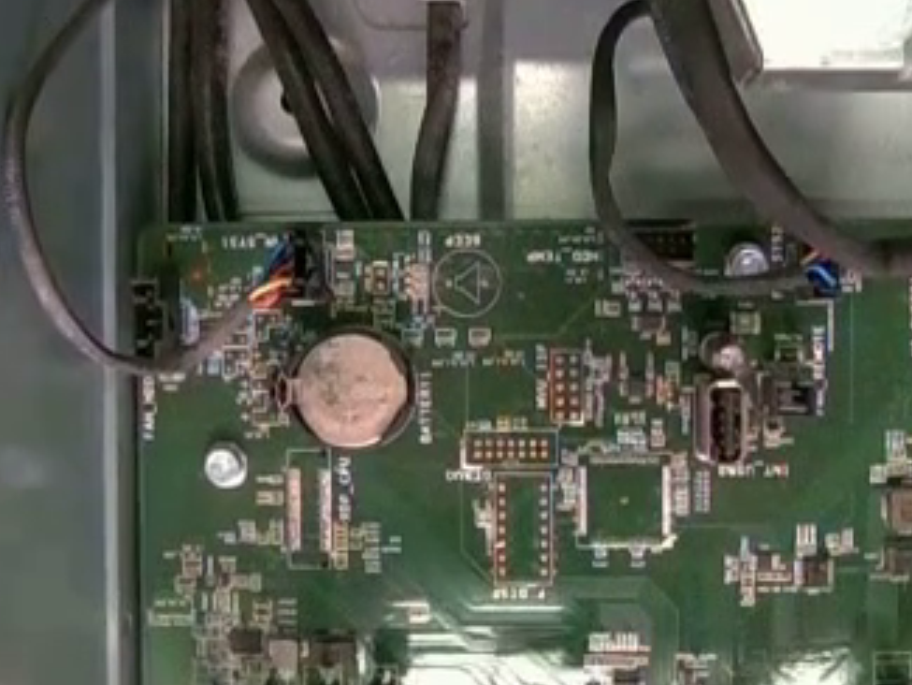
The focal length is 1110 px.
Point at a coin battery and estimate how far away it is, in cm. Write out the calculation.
Location: (349, 388)
Edge pixels: (310, 431), (394, 348)
Span in pixels = √((394 - 310)² + (431 - 348)²) = 118 px
Actual span ≈ 2.1 cm
Distance from the camera = focal length · actual span / span in pixels = 1110 · 2.1 / 118 = 19.8 cm
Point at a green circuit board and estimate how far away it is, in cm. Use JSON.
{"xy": [843, 478], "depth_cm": 20.0}
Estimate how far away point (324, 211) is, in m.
0.22
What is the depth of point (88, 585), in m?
0.19
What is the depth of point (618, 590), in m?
0.20
